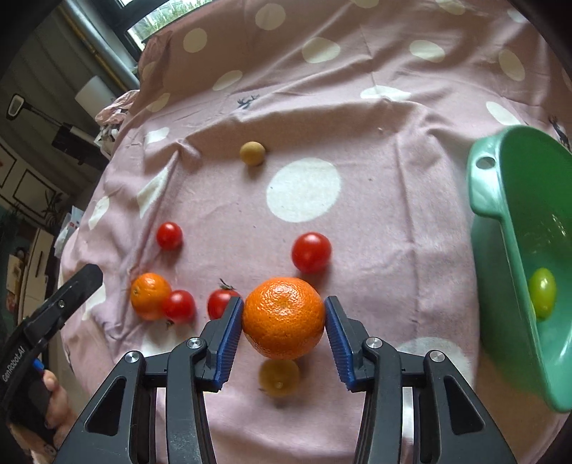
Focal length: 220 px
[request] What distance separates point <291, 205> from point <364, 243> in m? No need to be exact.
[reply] ~0.07 m
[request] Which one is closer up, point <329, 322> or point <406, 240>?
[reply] point <329, 322>
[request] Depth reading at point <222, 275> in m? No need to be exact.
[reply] ~0.18 m
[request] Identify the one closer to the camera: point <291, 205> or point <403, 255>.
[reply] point <403, 255>
